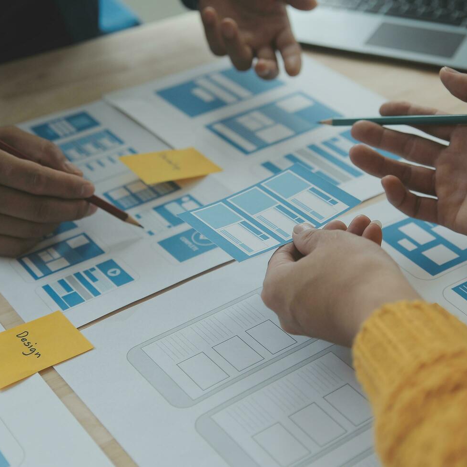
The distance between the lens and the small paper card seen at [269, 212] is seventy-seven centimetres.
